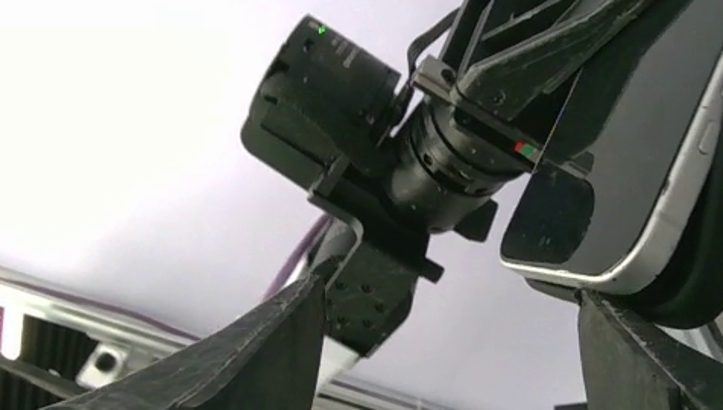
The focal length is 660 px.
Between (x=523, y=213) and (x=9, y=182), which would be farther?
(x=9, y=182)

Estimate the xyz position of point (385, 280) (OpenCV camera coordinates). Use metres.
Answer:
(0.013, 0.038, 0.331)

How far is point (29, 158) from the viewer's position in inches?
30.77

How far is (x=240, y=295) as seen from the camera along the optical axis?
806 mm

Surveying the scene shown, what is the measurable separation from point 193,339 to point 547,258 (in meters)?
0.733

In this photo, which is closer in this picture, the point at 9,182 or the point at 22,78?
the point at 22,78

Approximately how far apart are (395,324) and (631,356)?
0.260m

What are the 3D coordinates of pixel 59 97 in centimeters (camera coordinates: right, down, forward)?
(-30.9, -11.1, 74.1)

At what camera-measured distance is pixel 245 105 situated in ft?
2.307

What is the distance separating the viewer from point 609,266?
128 mm

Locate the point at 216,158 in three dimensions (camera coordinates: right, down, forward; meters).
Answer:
(-0.151, -0.049, 0.737)

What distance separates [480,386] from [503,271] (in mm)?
166

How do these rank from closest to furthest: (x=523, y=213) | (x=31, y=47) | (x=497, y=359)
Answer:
(x=523, y=213), (x=31, y=47), (x=497, y=359)

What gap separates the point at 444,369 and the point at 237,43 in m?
0.440

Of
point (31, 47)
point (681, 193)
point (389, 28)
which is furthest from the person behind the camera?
point (31, 47)

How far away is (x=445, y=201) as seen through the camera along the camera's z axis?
308mm

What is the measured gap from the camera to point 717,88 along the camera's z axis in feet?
0.405

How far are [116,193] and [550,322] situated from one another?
20.20 inches

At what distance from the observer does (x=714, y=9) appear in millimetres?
134

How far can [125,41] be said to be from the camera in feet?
2.298

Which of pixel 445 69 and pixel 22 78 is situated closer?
pixel 445 69

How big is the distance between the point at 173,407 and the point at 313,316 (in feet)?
0.206

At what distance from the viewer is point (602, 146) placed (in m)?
0.157
